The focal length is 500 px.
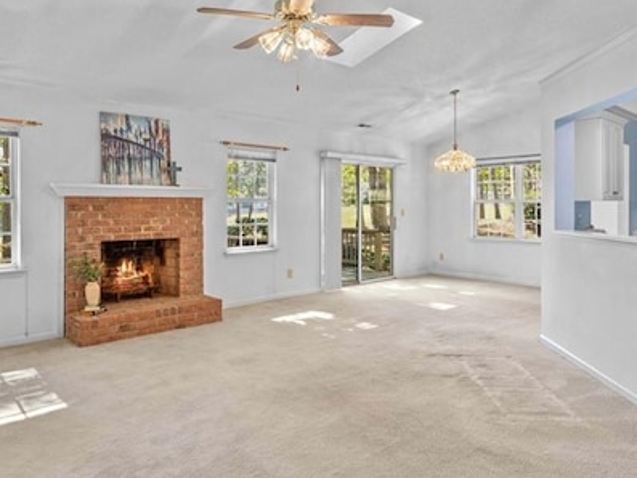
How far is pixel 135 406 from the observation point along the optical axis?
3319 millimetres

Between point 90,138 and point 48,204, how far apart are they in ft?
2.63

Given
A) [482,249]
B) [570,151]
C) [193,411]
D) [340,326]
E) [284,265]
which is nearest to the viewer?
[193,411]

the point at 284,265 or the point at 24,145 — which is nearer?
the point at 24,145

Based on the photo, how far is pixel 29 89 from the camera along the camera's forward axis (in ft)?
15.4

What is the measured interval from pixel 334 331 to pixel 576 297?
91.7 inches

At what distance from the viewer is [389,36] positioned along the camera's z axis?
4639mm

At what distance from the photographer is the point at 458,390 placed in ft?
11.9

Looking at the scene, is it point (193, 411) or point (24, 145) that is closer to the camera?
point (193, 411)

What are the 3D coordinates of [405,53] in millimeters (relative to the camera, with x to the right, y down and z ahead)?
(872, -1872, 4879)

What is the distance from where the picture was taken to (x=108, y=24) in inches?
146

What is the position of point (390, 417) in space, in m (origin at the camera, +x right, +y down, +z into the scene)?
(0.45, 1.11, 3.16)

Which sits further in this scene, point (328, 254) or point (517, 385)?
point (328, 254)

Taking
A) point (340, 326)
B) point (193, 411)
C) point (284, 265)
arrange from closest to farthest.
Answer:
point (193, 411)
point (340, 326)
point (284, 265)

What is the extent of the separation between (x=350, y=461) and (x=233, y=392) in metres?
1.21

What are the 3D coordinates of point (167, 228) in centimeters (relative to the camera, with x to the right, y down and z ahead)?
(-175, -13, 573)

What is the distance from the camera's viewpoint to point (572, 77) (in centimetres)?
421

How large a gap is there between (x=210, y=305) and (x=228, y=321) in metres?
0.28

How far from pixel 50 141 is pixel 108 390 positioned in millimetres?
2672

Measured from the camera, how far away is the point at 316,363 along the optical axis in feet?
13.9

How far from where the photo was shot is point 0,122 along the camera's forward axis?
4.55 m

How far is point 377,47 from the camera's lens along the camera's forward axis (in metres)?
4.81

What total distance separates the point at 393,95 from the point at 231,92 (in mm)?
2086
